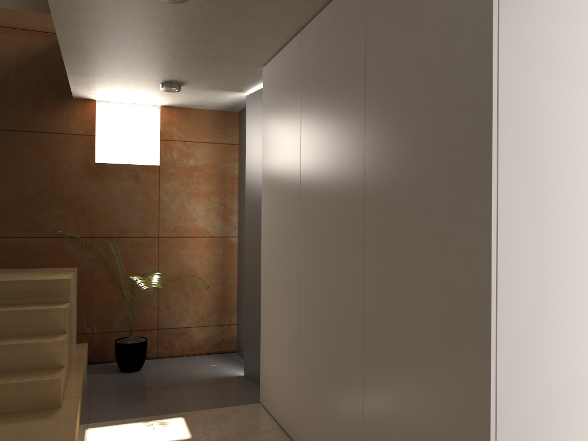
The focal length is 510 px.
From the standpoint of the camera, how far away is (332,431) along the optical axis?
257 centimetres

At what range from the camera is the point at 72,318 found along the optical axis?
4192 millimetres

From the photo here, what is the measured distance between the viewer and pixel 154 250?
5060mm

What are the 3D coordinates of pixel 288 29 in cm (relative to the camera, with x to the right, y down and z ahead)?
(-3, -115, 306)

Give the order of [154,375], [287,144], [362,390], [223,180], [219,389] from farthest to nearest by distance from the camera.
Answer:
[223,180] > [154,375] > [219,389] > [287,144] > [362,390]

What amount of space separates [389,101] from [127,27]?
1.81 metres

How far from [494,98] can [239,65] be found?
2578 mm

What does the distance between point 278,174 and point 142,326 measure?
251 cm

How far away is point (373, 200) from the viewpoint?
2.20 meters

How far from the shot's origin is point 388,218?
208 centimetres

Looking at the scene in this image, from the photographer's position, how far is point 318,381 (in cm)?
275

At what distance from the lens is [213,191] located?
5.26 metres

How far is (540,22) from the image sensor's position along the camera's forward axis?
1591mm

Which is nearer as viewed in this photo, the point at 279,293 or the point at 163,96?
the point at 279,293

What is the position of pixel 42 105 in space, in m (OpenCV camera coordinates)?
(-2.32, -1.06, 4.71)

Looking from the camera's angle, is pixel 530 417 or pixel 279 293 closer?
pixel 530 417

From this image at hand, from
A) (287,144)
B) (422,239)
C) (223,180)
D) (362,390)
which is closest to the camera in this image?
(422,239)

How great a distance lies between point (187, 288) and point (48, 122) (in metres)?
2.05

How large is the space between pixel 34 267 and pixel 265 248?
7.90ft

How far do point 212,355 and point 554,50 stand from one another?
4407 millimetres

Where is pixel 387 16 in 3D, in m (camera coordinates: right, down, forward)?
(0.39, -0.84, 2.10)

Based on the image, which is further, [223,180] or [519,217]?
[223,180]

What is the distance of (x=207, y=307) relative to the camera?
5.24m
